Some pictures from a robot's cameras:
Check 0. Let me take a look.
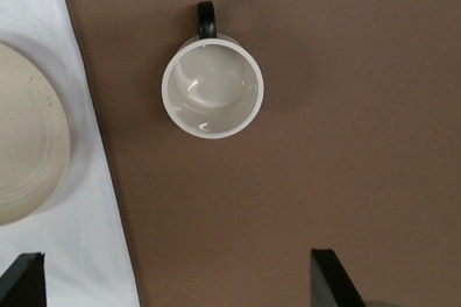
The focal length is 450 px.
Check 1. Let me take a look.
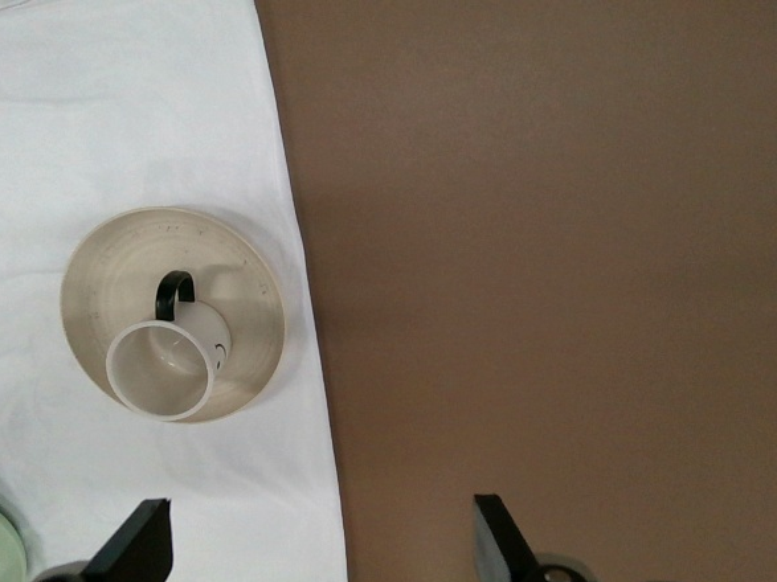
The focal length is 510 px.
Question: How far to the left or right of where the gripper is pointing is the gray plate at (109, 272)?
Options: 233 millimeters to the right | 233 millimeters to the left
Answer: 233 millimeters to the left

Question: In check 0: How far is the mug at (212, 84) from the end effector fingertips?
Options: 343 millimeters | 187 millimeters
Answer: 343 millimeters

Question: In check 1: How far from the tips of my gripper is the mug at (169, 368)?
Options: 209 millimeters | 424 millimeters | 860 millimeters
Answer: 424 millimeters

